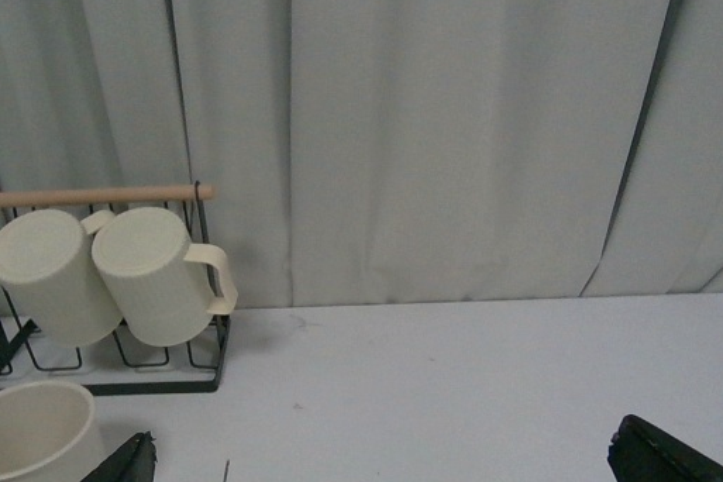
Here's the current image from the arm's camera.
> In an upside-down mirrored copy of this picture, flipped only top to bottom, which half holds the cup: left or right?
left
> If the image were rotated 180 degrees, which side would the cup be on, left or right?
right
